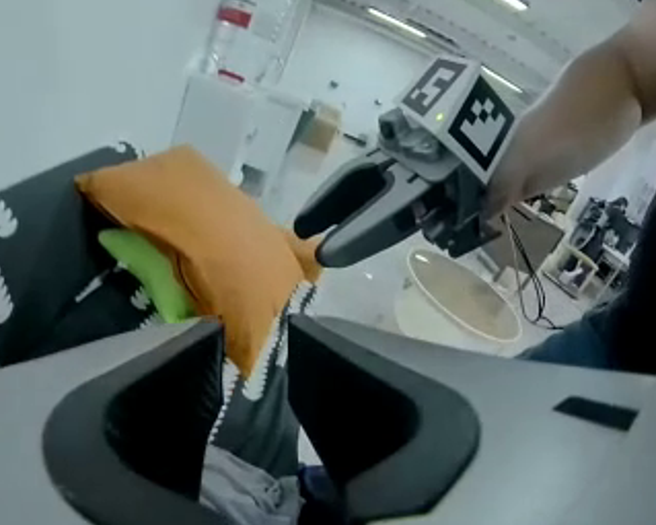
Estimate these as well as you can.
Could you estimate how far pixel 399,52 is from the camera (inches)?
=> Roughly 182.1 in from the viewpoint.
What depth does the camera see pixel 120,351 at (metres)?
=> Around 0.075 m.
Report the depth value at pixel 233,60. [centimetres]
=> About 102.9 cm from the camera.
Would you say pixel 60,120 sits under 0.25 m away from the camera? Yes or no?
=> no
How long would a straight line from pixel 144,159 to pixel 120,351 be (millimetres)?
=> Somewhere around 657 mm.
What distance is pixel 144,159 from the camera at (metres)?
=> It's 0.580 m away.
